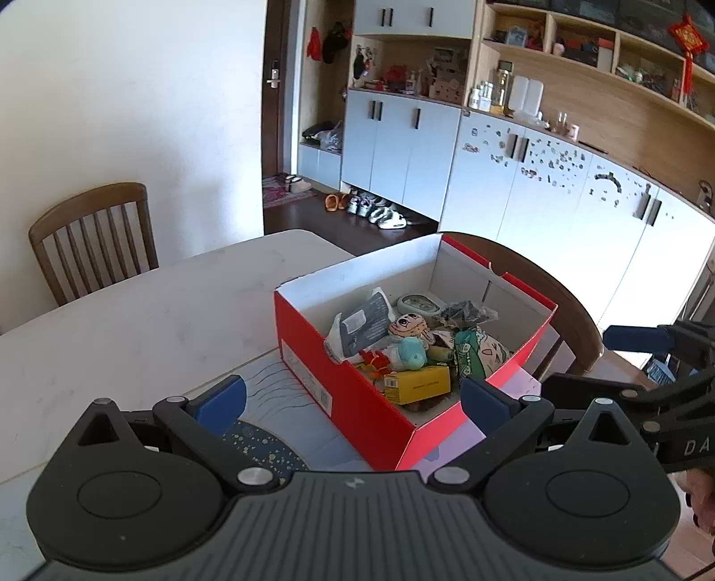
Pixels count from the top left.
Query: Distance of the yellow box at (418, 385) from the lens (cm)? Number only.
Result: 34.0
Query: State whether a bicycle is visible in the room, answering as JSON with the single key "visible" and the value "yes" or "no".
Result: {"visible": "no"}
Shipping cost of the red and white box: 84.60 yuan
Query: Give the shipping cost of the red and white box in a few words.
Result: 84.60 yuan
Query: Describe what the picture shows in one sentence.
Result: A black robotic gripper is in front of a pale table in a home, where an open red and white box holds a jumble of small toys and packets, with white cabinets and shelves behind.
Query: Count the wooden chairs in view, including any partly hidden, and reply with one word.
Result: Two
